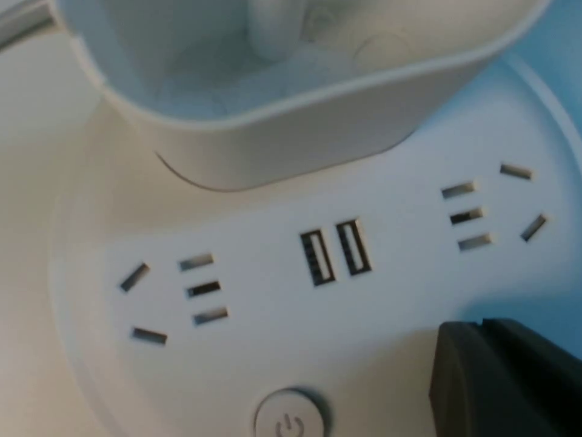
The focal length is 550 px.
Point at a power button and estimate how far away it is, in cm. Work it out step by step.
Position in the image: (290, 417)
Endpoints: (256, 413), (320, 413)
Size in the image = 320 - 256 = 64 px
Actual size ≈ 1.5 cm
Distance = focal length · actual size / size in the image = 550 · 1.5 / 64 = 12.9 cm
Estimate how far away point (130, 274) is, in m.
0.144
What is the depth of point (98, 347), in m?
0.142
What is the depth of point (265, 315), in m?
0.145
